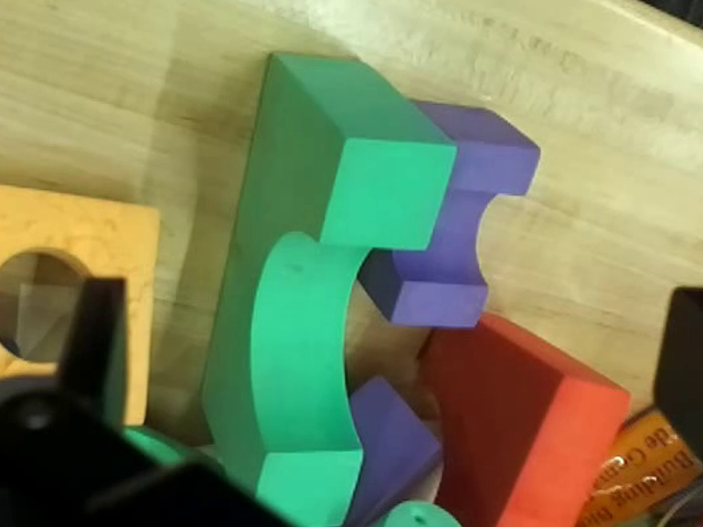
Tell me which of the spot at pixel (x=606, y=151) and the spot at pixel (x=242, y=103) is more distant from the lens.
The spot at pixel (x=606, y=151).
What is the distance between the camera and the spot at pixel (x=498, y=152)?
0.349 m.
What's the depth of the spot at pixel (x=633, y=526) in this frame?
0.513 m.
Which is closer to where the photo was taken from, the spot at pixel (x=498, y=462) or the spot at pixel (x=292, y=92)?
The spot at pixel (x=292, y=92).
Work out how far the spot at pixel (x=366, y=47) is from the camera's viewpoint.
0.357 m.
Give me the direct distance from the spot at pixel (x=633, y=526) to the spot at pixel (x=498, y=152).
0.250 m.
